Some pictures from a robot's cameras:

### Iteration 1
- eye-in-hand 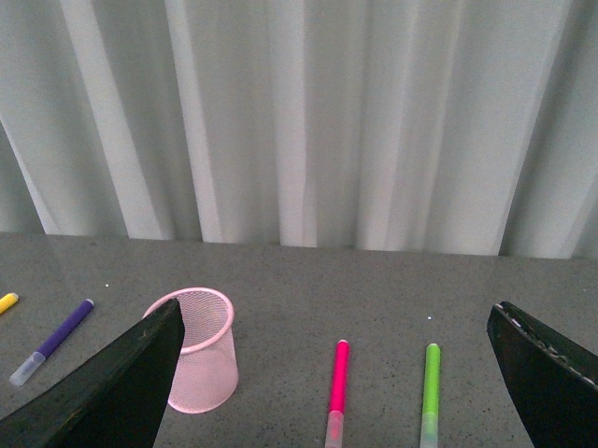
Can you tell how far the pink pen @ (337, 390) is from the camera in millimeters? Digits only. 393
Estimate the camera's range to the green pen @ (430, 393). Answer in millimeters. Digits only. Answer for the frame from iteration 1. 385
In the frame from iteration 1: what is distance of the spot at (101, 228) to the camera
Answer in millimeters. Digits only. 716

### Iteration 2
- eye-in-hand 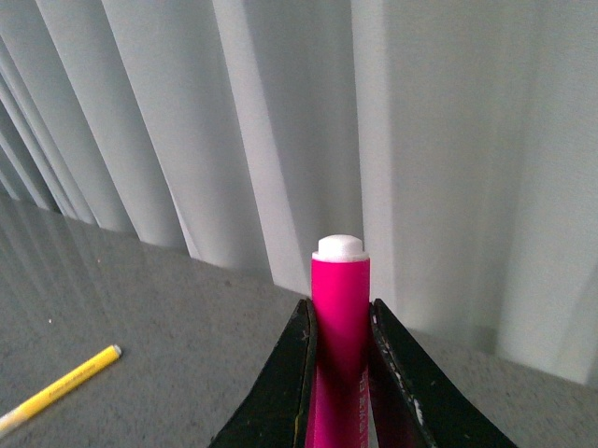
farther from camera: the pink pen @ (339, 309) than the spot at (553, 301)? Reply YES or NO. NO
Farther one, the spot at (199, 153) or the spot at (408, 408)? spot at (199, 153)

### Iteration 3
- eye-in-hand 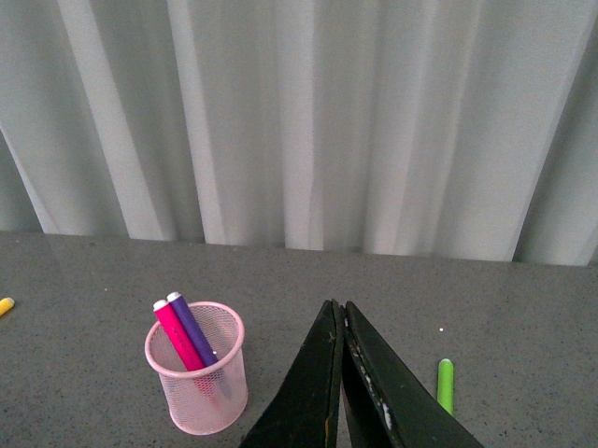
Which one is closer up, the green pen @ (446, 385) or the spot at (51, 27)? green pen @ (446, 385)
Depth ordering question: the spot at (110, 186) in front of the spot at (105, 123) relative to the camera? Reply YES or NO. NO
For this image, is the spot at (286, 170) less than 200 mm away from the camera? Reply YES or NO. NO
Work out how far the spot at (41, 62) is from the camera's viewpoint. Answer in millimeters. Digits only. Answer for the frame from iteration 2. 538

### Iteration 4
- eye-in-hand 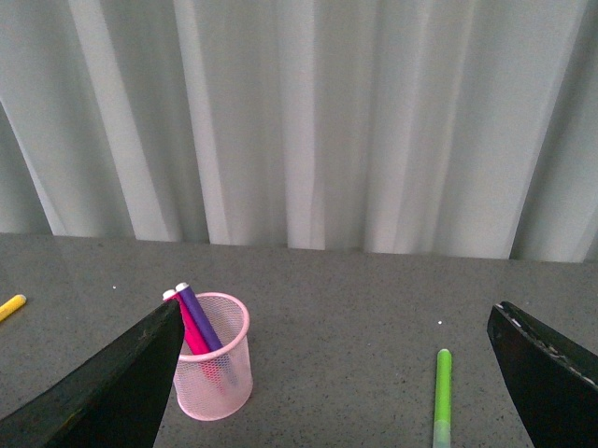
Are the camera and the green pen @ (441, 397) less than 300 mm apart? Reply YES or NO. NO
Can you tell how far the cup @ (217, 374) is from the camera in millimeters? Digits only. 339
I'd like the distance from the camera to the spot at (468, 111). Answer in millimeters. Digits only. 538
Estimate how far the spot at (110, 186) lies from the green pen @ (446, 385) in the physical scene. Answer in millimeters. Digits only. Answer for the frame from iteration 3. 607
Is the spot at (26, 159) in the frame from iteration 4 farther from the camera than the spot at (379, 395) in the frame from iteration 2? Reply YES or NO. YES
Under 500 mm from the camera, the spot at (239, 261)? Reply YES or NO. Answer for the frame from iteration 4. NO
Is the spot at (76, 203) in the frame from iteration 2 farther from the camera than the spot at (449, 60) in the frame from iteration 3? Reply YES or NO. YES
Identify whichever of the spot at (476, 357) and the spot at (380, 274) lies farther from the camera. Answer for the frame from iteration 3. spot at (380, 274)
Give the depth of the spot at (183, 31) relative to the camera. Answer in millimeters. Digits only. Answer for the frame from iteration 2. 399
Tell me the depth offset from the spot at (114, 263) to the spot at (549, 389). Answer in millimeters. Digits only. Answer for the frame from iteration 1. -538
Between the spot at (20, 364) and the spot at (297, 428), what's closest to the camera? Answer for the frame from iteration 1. spot at (297, 428)
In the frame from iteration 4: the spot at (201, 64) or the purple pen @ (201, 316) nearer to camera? purple pen @ (201, 316)
